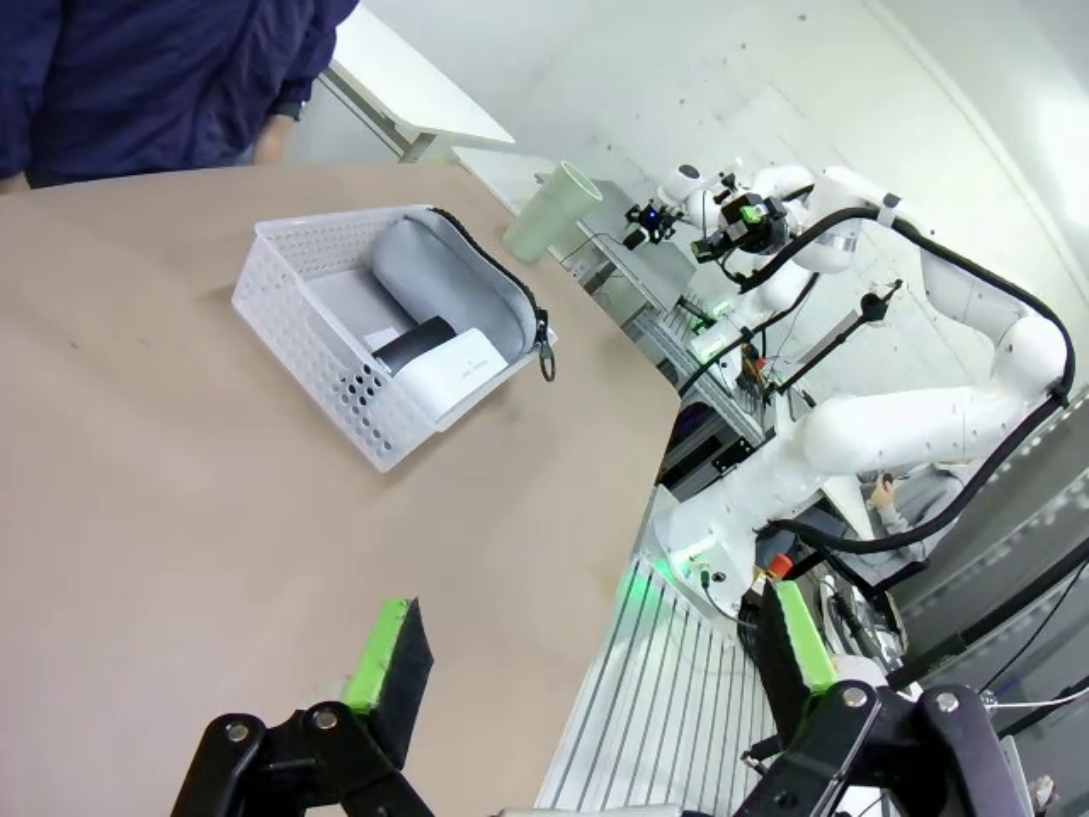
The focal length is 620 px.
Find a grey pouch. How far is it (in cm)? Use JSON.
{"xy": [429, 262], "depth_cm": 61.1}
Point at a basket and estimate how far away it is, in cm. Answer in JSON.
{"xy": [308, 293], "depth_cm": 41.8}
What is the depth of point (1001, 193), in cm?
225.1
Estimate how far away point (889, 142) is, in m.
2.393
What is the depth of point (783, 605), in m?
0.121
